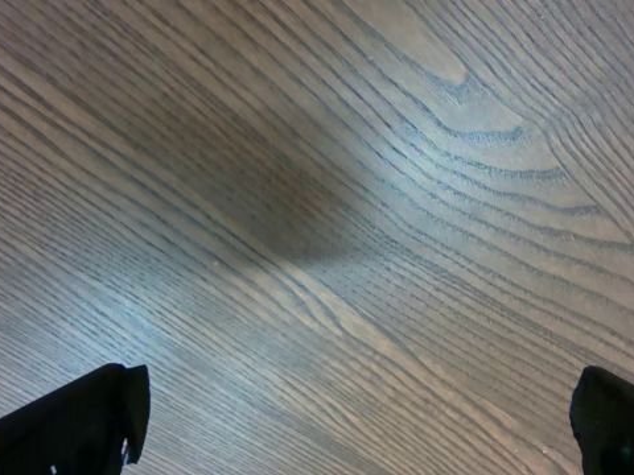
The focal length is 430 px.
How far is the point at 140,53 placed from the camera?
0.19 meters

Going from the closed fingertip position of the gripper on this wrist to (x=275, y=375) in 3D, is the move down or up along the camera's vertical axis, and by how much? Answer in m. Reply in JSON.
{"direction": "down", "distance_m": 0.041}

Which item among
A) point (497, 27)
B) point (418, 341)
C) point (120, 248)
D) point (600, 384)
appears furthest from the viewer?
point (418, 341)

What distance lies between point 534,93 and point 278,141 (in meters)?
0.12

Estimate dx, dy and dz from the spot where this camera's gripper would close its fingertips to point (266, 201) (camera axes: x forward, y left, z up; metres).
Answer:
(0.113, 0.029, 0.051)

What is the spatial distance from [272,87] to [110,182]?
8.6 cm

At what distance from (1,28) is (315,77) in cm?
12.9

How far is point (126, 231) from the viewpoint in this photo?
209 mm

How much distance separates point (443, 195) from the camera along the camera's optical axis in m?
0.21

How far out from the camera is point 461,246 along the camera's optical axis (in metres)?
0.22

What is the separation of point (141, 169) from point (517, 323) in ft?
0.69

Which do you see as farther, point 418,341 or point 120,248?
point 418,341

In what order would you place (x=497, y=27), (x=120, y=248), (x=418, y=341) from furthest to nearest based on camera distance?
(x=418, y=341)
(x=120, y=248)
(x=497, y=27)

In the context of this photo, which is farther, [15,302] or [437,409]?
[437,409]

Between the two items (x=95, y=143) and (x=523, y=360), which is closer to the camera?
(x=95, y=143)

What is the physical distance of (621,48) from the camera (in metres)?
0.20

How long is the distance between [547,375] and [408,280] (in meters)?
0.11

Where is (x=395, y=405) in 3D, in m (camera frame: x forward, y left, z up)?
(0.246, -0.046, -0.098)

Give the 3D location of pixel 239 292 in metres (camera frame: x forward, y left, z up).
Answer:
(0.221, 0.039, -0.028)

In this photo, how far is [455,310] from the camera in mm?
231

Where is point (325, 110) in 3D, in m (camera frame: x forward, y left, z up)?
(0.198, -0.004, 0.059)

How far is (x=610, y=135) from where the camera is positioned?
0.21 meters

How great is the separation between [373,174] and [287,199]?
1.70 inches

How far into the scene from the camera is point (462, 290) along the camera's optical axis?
22.8 centimetres

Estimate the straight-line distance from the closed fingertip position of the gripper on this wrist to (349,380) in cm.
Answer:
15.2

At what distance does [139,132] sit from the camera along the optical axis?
0.644ft

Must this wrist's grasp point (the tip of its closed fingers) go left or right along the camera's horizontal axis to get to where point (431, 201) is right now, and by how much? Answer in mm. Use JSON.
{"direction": "right", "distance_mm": 52}
